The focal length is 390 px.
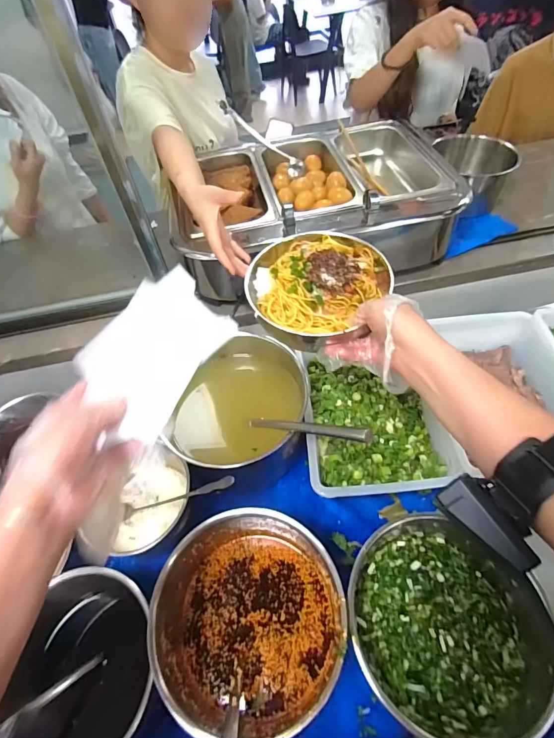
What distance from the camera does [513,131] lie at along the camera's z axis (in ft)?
3.885

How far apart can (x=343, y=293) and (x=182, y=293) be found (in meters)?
0.195

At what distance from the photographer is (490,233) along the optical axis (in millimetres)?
865

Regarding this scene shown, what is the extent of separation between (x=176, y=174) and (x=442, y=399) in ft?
1.728

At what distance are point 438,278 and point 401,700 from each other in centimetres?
66.8

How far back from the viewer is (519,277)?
1.043 meters

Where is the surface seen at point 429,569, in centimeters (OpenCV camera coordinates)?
(19.2, 25.0, 51.1)

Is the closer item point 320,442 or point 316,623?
point 316,623

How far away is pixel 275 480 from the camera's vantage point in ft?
1.904

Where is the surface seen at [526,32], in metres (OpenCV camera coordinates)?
(0.986, -1.338, 1.521)

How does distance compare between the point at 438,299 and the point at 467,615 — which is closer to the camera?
the point at 467,615

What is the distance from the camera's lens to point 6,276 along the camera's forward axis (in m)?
1.068

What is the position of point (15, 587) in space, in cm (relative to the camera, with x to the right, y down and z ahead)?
(-16.0, 13.3, 24.1)

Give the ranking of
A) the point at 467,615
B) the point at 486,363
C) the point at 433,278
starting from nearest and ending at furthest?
the point at 467,615 < the point at 486,363 < the point at 433,278

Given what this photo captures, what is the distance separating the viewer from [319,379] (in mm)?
646

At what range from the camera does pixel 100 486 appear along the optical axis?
0.292m

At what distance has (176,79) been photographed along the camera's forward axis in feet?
2.943

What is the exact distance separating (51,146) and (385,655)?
4.417 ft

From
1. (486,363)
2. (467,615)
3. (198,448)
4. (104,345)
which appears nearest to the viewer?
(104,345)

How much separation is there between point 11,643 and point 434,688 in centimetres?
41.5

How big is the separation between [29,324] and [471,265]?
97.0cm

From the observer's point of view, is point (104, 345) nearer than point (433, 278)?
Yes

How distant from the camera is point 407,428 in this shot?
0.609 m
